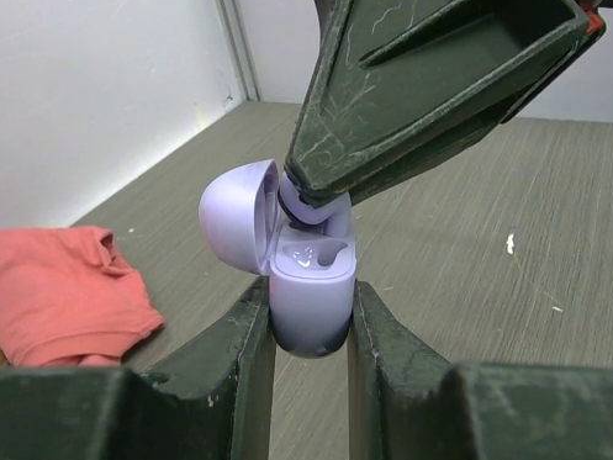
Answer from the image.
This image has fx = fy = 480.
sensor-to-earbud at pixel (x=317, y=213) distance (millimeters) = 125
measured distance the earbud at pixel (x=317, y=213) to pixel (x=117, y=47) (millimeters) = 710
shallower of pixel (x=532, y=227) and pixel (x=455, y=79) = pixel (x=455, y=79)
